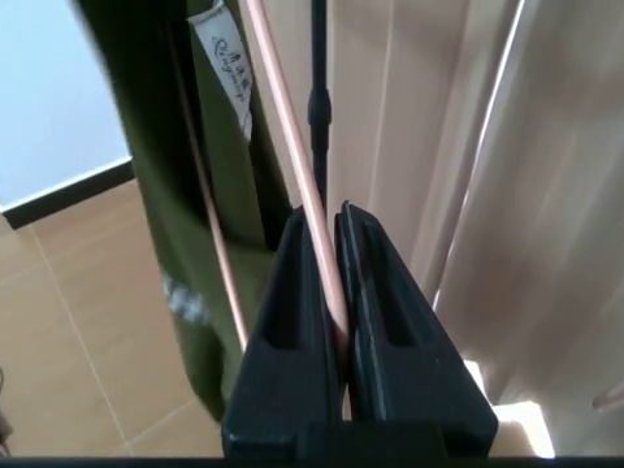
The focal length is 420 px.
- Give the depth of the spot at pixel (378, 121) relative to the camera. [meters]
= 0.824
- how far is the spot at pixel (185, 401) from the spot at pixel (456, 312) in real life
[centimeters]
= 71.9
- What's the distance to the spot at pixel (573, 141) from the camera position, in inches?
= 24.0
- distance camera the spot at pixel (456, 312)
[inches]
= 39.5
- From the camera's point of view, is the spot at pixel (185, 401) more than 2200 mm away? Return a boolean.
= false
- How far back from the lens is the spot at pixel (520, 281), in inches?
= 32.3
